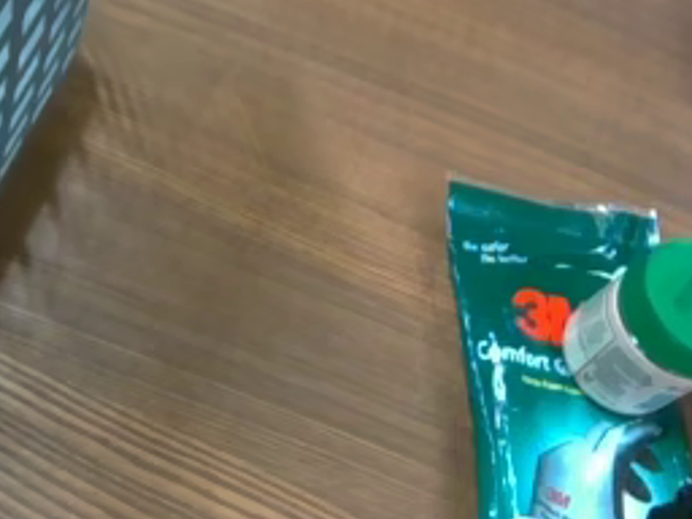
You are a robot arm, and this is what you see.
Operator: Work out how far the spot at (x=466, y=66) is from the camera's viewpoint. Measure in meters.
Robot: 0.601 m
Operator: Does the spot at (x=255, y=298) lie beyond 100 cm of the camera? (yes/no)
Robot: no
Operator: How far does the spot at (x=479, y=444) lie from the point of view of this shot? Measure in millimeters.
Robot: 467 mm
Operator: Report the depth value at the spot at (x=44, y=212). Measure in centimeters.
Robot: 45.5 cm
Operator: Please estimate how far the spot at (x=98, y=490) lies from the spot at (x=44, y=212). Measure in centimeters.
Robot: 15.0 cm
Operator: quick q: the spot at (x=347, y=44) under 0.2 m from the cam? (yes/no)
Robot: no
